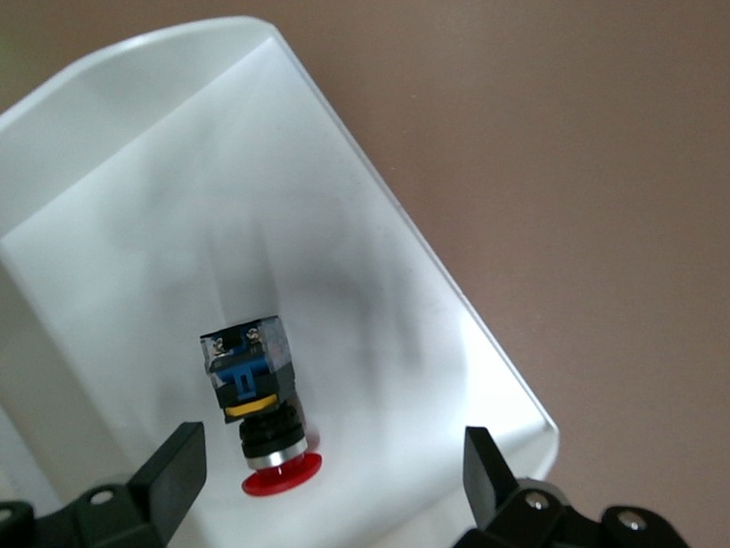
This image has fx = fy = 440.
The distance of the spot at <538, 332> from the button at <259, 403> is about 25 centimeters.
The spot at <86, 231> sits 24 centimeters from the camera.
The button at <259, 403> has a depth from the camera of 19 centimeters.
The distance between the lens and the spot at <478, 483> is 13 centimeters.
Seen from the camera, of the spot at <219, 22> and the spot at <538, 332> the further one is the spot at <538, 332>.
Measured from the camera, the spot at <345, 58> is 37 centimeters away.
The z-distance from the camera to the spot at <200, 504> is 23 centimeters.
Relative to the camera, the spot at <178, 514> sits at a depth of 13 centimeters.
